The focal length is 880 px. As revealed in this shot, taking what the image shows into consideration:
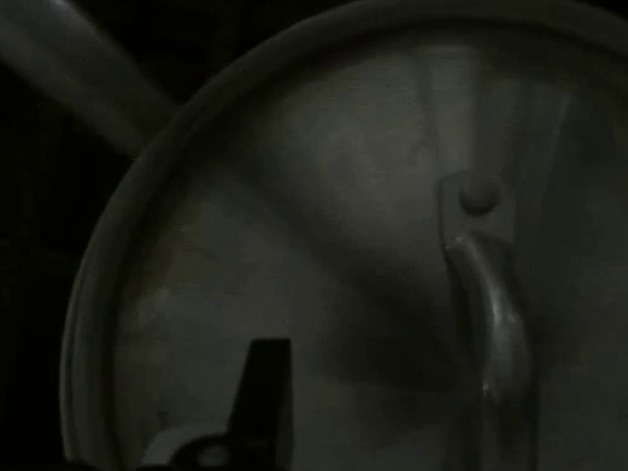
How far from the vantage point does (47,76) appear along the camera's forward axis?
0.228 meters

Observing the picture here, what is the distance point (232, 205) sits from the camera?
0.219m

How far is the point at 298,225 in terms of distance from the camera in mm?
218

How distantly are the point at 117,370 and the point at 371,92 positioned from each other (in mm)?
93

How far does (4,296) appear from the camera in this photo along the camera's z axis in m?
0.320

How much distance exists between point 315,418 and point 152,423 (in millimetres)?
40

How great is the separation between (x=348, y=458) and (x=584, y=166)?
9.3 centimetres

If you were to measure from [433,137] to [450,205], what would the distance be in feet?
0.057

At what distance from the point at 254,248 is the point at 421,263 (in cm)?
4.1

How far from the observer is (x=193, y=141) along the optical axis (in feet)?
0.716

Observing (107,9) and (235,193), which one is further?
(107,9)

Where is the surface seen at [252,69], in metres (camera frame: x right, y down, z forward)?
(-0.015, -0.040, 0.215)

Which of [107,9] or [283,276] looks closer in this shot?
[283,276]

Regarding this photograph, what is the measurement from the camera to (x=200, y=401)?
0.219 metres

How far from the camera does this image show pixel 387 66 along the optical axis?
21.7cm

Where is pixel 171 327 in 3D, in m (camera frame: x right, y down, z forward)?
(-0.035, 0.023, 0.220)

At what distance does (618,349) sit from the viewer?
21.8cm

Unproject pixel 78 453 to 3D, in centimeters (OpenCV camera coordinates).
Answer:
(-5.7, 5.3, 21.6)

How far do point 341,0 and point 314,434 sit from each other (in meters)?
0.170

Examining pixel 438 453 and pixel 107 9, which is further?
pixel 107 9

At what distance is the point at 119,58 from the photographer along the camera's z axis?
0.764 ft
